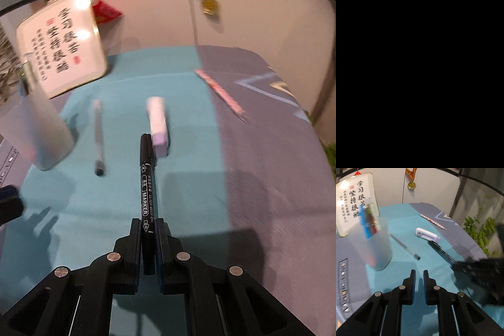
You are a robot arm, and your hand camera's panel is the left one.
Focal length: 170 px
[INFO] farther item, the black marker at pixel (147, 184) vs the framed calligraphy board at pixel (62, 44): The framed calligraphy board
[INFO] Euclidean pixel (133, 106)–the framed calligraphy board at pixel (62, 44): 24.5 centimetres
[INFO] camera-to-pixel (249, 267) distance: 10.5 centimetres
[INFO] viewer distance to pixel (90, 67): 28.3 centimetres
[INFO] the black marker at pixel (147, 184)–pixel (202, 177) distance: 5.1 centimetres
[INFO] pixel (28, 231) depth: 13.4 centimetres
